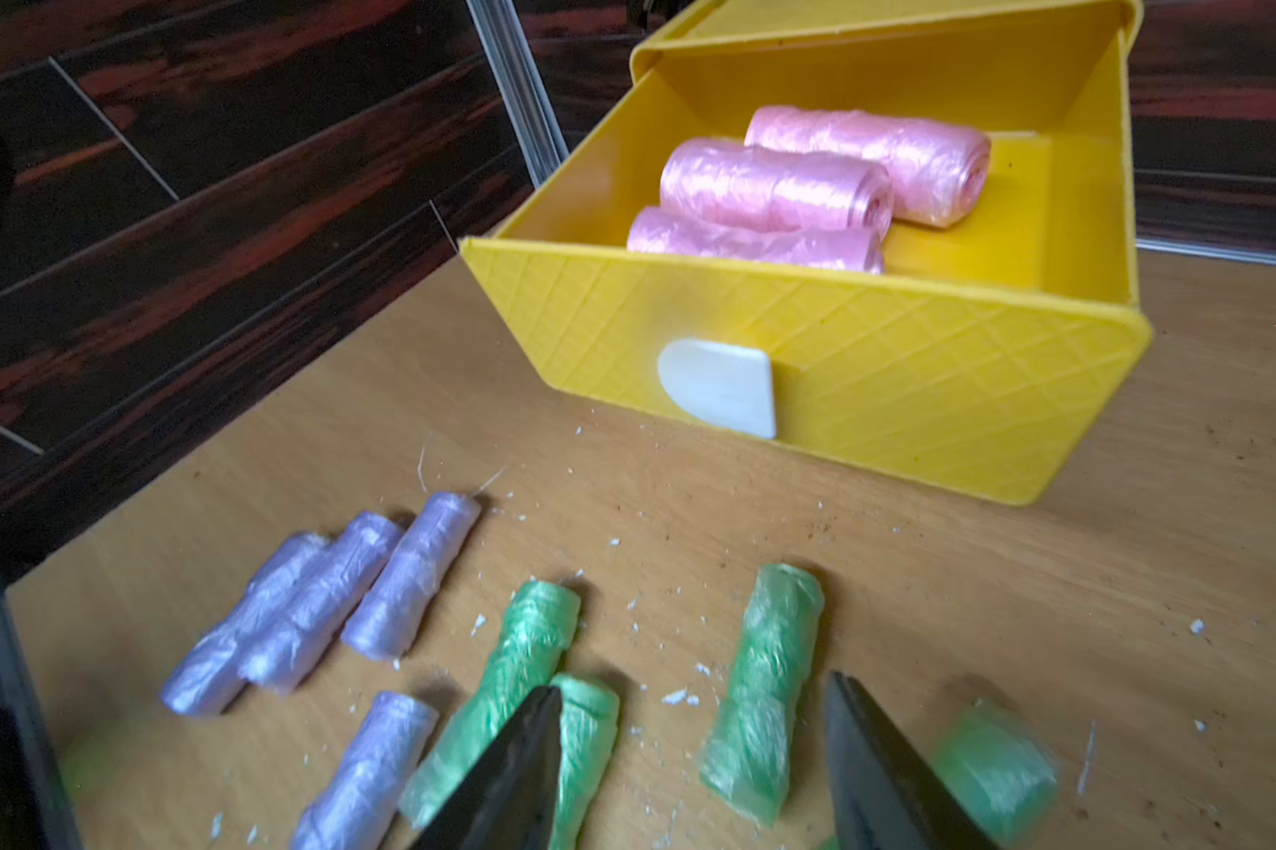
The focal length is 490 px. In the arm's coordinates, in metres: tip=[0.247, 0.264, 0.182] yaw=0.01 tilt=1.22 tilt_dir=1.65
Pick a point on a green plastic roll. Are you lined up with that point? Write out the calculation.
Green plastic roll: at (747, 743)
Where the gripper would land if lowered straight down: (751, 821)
Error right in the picture ≈ 0.002 m
Error up in the picture ≈ 0.024 m
Picture right, in the arm's axes = (cos(yaw), sin(yaw)) = (cos(0.01), sin(0.01)) = (1.000, 0.010)
Picture up, in the arm's axes = (-sin(yaw), cos(yaw)) = (-0.010, 1.000)
Move = error right × picture right + error up × picture up = 0.002 × (1.000, 0.010) + 0.024 × (-0.010, 1.000) = (0.002, 0.024) m
New position = tip + move = (0.247, 0.264) + (0.002, 0.024) = (0.249, 0.288) m
Distance to move = √(0.002² + 0.024²) = 0.024 m
Lined up (within 0.02 m)? 0.024 ≥ 0.02, so no
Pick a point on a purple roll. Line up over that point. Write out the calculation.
Purple roll: at (380, 631)
Where the gripper would land if lowered straight down: (751, 821)
Error right in the picture ≈ -0.211 m
Error up in the picture ≈ 0.086 m
Picture right, in the arm's axes = (cos(yaw), sin(yaw)) = (cos(0.01), sin(0.01)) = (1.000, 0.010)
Picture up, in the arm's axes = (-sin(yaw), cos(yaw)) = (-0.010, 1.000)
Move = error right × picture right + error up × picture up = -0.211 × (1.000, 0.010) + 0.086 × (-0.010, 1.000) = (-0.212, 0.084) m
New position = tip + move = (0.247, 0.264) + (-0.212, 0.084) = (0.035, 0.348) m
Distance to move = √((-0.212)² + 0.084²) = 0.228 m
Lined up before the move (within 0.02 m)? 0.228 ≥ 0.02, so no
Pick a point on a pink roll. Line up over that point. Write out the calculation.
Pink roll: at (732, 185)
Where the gripper would land if lowered straight down: (751, 821)
Error right in the picture ≈ 0.023 m (measured in the arm's xy plane; from this camera angle, the point appears left of the landing spot)
Error up in the picture ≈ 0.183 m
Picture right, in the arm's axes = (cos(yaw), sin(yaw)) = (cos(0.01), sin(0.01)) = (1.000, 0.010)
Picture up, in the arm's axes = (-sin(yaw), cos(yaw)) = (-0.010, 1.000)
Move = error right × picture right + error up × picture up = 0.023 × (1.000, 0.010) + 0.183 × (-0.010, 1.000) = (0.021, 0.183) m
New position = tip + move = (0.247, 0.264) + (0.021, 0.183) = (0.268, 0.447) m
Distance to move = √(0.021² + 0.183²) = 0.184 m
Lined up before the move (within 0.02 m)? 0.184 ≥ 0.02, so no
